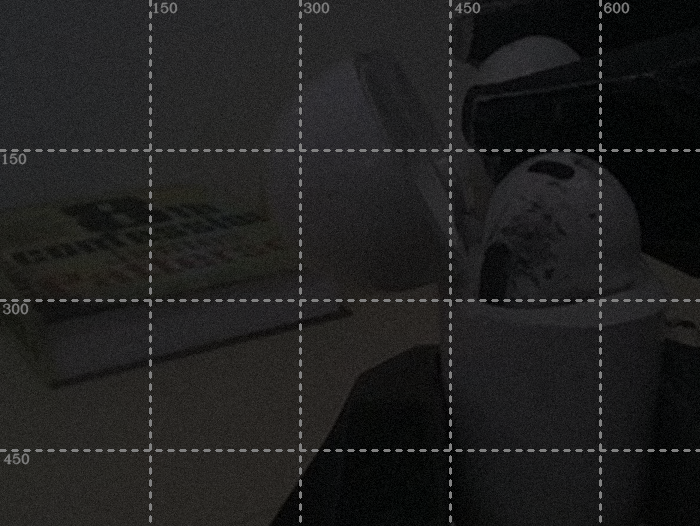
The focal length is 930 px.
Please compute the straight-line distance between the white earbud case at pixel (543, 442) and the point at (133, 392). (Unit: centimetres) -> Around 38.2 cm, point to point.
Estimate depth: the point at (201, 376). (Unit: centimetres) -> Around 45.0 cm.
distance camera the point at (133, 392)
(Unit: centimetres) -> 43.7 cm from the camera.
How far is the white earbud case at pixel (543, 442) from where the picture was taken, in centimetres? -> 7.5 cm or so.
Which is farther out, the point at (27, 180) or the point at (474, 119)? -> It would be the point at (27, 180).
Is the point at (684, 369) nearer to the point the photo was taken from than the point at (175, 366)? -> Yes
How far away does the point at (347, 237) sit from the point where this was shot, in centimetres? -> 7.7 cm from the camera.
